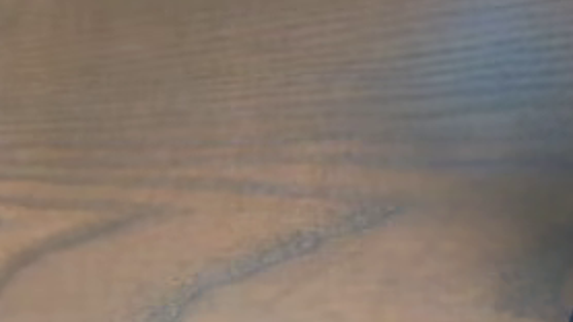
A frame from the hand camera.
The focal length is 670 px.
### Checking: how far is the point at x=326, y=294 from the point at x=361, y=17 (cm)? Answer in a sentence.
It comes to 11.4cm.

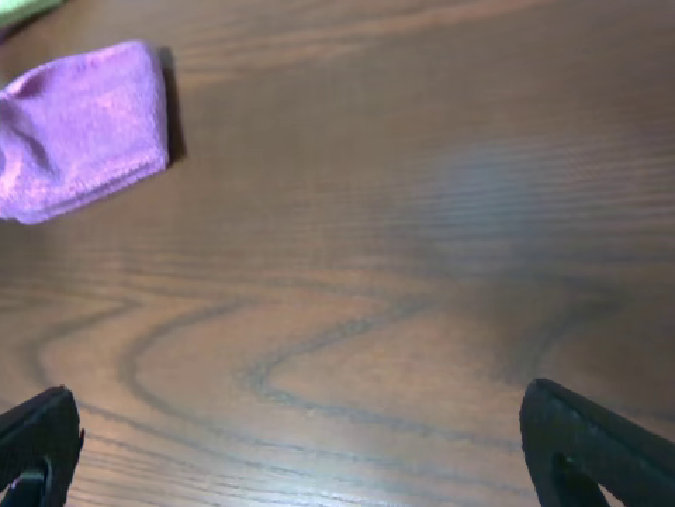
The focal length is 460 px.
### Checking: how far is the point at x=523, y=323 from the point at x=460, y=169 (cm)? Answer in a sentence.
It comes to 9.0cm.

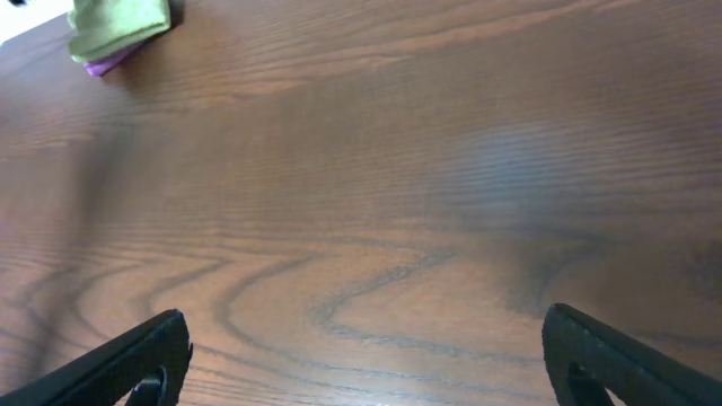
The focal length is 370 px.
### Checking: how far is the point at x=64, y=179 from the point at x=687, y=129 (cm)? Answer in a sentence.
It comes to 64.5cm.

